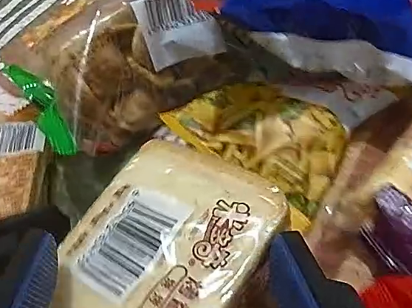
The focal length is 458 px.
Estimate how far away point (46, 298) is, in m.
0.105
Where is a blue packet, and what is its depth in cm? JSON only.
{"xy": [327, 10], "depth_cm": 13.6}
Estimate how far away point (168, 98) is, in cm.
18.9
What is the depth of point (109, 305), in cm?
11.4
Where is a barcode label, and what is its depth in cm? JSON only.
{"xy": [130, 244], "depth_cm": 12.1}
